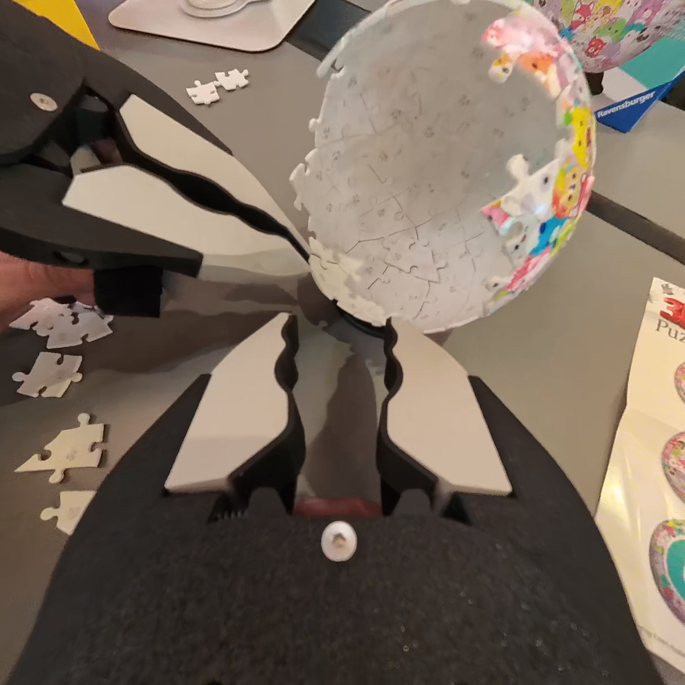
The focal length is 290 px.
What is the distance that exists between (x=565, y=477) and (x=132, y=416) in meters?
0.202

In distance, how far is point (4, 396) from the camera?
0.173 metres

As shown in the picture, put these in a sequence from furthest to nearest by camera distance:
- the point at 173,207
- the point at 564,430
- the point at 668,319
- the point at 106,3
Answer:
the point at 106,3, the point at 668,319, the point at 564,430, the point at 173,207

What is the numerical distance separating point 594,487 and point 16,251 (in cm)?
26.0

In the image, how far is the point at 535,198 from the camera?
0.269 ft

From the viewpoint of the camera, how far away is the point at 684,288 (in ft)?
0.646

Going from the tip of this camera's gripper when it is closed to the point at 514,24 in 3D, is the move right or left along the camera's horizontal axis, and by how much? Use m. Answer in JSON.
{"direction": "right", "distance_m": 0.049}

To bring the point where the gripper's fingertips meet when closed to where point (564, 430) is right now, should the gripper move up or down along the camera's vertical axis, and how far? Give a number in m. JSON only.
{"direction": "down", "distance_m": 0.060}

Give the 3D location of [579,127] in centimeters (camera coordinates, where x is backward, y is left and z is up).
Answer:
(-8.2, -6.8, 6.1)

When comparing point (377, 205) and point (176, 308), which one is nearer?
point (377, 205)

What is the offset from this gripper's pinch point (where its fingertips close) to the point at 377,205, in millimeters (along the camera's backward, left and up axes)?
(11, -16, 53)

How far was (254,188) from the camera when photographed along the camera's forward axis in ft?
0.440

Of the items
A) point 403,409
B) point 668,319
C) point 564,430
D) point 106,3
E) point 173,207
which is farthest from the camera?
point 106,3

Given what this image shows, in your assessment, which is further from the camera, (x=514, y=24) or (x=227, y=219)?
(x=227, y=219)

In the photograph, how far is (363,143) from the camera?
0.122 m

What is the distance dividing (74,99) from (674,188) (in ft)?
1.269

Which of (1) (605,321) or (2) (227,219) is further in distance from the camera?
(1) (605,321)

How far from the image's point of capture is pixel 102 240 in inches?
3.57

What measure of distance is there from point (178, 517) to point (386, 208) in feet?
0.430

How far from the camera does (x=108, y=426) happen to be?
166 millimetres

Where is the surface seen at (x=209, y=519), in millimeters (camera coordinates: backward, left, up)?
(-55, 26, -34)

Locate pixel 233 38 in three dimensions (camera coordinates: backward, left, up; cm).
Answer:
(-32.7, 12.5, 34.6)

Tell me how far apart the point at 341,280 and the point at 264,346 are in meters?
0.068

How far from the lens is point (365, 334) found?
0.188 meters

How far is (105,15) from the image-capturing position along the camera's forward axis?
14.21 inches

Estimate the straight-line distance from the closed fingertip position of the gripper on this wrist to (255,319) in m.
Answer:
0.077

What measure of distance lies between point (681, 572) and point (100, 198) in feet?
0.947
